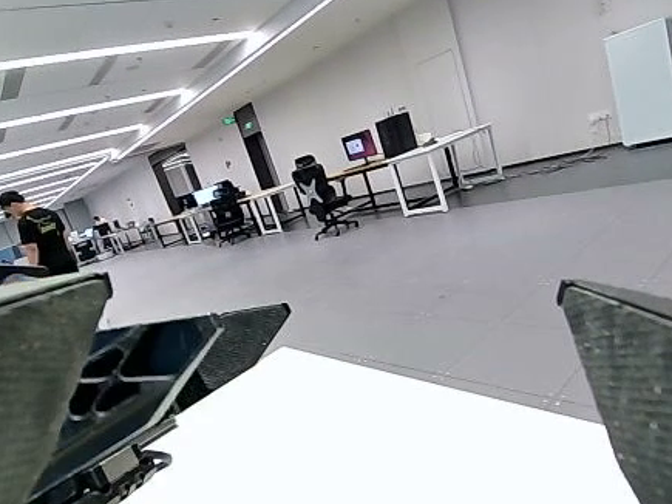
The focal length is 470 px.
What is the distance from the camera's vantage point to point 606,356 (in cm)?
8.1

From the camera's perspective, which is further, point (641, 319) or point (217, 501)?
point (217, 501)

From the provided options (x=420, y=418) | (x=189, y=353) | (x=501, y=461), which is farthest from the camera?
(x=420, y=418)

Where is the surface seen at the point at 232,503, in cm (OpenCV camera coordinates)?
(-11.1, 27.0, 50.6)

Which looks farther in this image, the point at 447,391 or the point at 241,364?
the point at 447,391

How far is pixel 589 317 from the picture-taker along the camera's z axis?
0.086 meters

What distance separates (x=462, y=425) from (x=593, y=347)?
0.462 m

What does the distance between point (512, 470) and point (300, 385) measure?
0.363 metres

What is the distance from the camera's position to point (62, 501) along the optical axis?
15.0 centimetres

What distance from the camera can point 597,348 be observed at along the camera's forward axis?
8.4 cm

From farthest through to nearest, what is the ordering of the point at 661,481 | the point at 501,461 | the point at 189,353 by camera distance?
the point at 501,461 > the point at 189,353 > the point at 661,481

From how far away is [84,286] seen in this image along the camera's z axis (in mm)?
87

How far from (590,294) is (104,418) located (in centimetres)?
14.1

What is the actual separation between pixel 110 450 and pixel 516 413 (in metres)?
0.452

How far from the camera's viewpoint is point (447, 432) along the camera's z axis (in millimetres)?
505

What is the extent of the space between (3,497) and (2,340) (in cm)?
2.2

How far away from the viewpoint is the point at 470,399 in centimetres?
54.6

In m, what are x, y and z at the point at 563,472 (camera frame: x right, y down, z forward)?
(0.197, 0.191, 0.406)

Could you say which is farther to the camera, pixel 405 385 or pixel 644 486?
pixel 405 385

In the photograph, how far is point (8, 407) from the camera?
2.67 inches

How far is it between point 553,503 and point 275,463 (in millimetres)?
303

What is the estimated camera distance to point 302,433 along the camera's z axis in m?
0.589

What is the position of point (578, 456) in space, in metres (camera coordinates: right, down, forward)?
(0.216, 0.183, 0.418)
